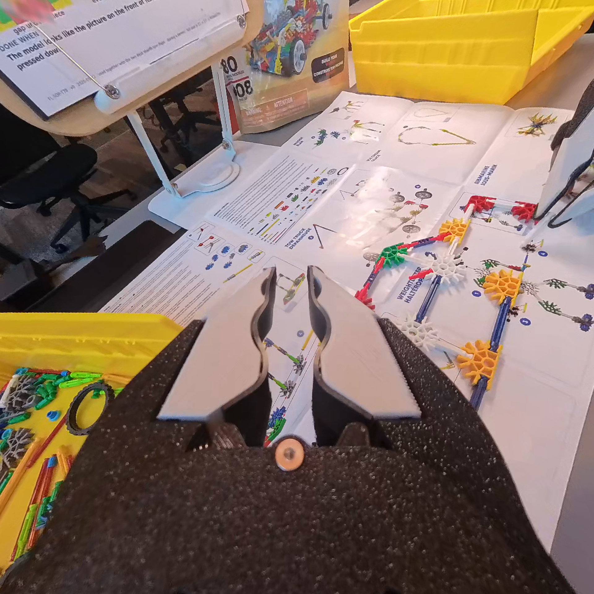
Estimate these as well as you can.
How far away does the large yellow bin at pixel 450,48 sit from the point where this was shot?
35.2 cm
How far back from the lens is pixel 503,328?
19.2 cm
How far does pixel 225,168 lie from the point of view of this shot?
42.5 cm
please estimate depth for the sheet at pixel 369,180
33.8 cm
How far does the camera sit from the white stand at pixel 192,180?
43.8 cm
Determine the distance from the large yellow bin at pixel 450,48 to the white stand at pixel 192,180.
43.4 cm
